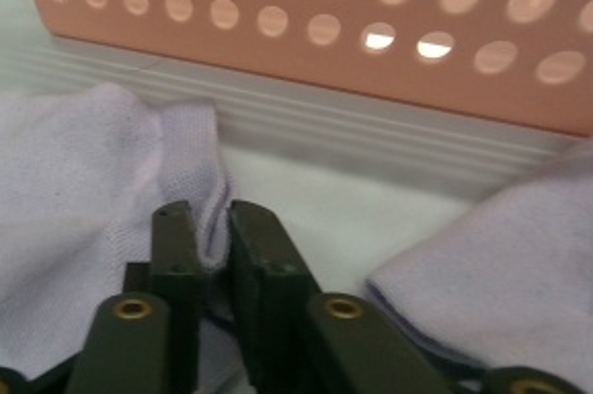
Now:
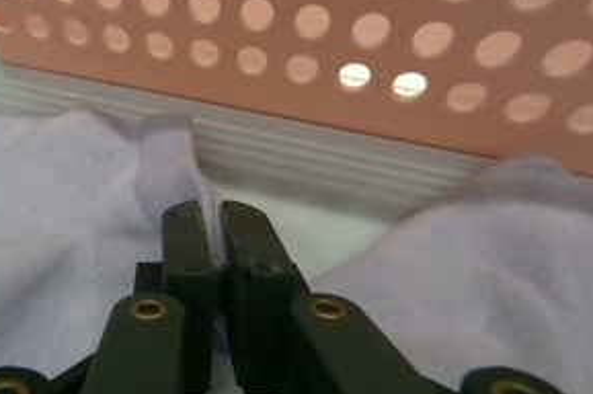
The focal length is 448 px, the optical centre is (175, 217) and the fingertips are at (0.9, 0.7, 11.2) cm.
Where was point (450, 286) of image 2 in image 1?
[546, 266]
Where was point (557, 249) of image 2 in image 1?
out of view
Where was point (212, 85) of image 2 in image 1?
[254, 53]
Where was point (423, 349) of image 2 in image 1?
[524, 331]
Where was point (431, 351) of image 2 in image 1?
[534, 333]
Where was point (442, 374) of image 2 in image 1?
[550, 356]
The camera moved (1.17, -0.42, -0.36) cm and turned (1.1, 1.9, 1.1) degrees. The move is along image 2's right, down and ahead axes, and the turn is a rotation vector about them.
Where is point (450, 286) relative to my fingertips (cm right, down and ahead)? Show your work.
In image 1: (546, 266)
Lens distortion: small
With the camera's turn undone = (546, 266) rotated by (-1.1, -1.9, -1.1) degrees = (523, 266)
Parallax in x = 523 - 450 = 73 px
Pixels from centre = 523 - 175 = 348 px
Depth = (focal length * move right - pixels from centre * move ahead) / parallax = (448 * 1.17 - 348 * (-0.36)) / 73 = (524.16 - (-125.28)) / 73 = 649.44 / 73 = 8.9 cm
Right of the camera = (x - centre x) * depth / focal length = (450 - 175) * 8.9 / 448 = 5.5 cm
Down from the camera = (y - centre y) * depth / focal length = (286 - 217) * 8.9 / 448 = 1.4 cm
From the fingertips = (right, down, depth) - fingertips = (5.5, 1.4, 8.9) - (0.9, 0.7, 11.2) = (4.6, 0.7, -2.3) cm
Between the fingers? maybe
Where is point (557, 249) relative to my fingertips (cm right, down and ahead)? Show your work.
In image 1: out of view, so can't triangulate
Estimated depth ≈ 8.7 cm
Right of the camera = (x - centre x) * depth / focal length = (557 - 175) * 8.7 / 448 = 7.4 cm
Down from the camera = (y - centre y) * depth / focal length = (249 - 217) * 8.7 / 448 = 0.6 cm
From the fingertips = (right, down, depth) - fingertips = (7.4, 0.6, 8.7) - (0.9, 0.7, 11.2) = (6.5, -0.1, -2.5) cm
Between the fingers? no
